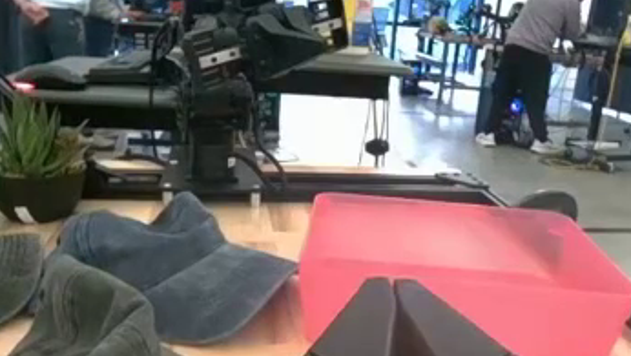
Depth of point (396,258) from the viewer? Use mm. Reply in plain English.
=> The camera is 594 millimetres from point (396,258).
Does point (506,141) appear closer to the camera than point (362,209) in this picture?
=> Nope
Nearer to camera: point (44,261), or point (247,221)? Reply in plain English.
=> Point (44,261), it seems.
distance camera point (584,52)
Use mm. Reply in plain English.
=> Looks like 3960 millimetres.
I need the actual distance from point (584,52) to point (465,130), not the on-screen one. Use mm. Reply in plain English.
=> 1081 millimetres or so.
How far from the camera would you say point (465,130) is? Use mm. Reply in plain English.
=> That's 4704 millimetres.
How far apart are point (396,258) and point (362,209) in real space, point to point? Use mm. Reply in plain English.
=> About 61 millimetres, straight-line.
